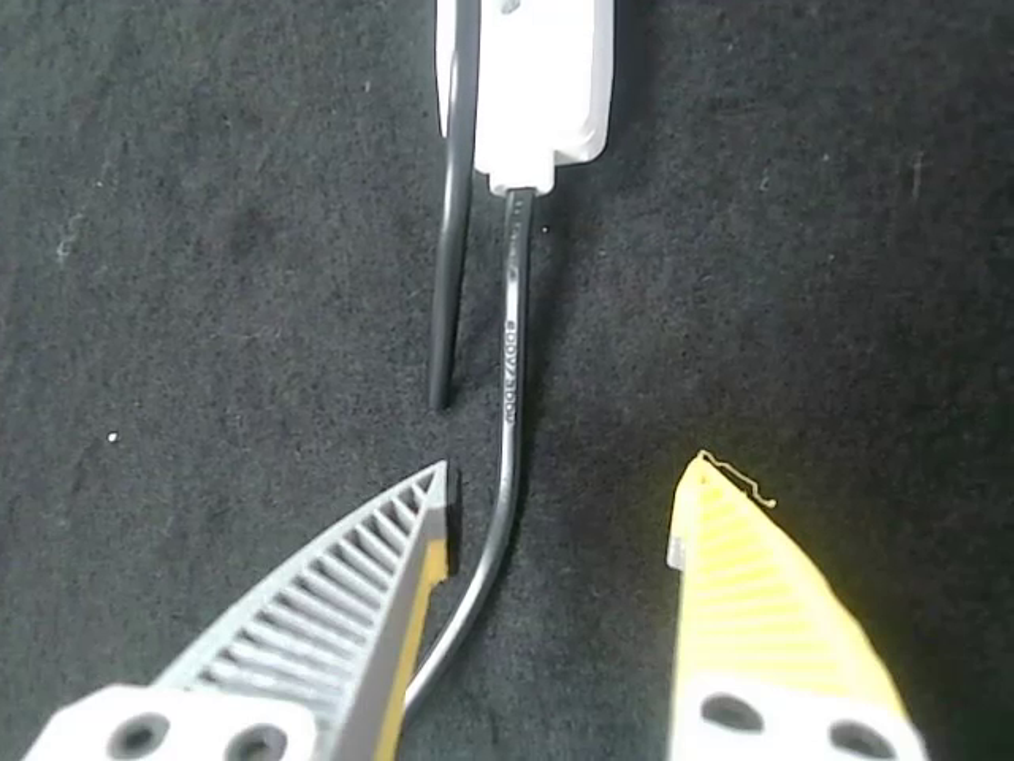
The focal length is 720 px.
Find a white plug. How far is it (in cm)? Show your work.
Pixel: (544, 48)
Edge pixels: (479, 96), (611, 98)
Size in the image = √((611 − 479)² + (98 − 96)²) = 132 px
Actual size ≈ 2.5 cm
Depth = focal length × actual size ÷ size in the image = 720 × 2.5 ÷ 132 = 13.6 cm
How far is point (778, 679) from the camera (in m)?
0.079
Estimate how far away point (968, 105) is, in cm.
12.0
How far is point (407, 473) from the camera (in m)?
0.150
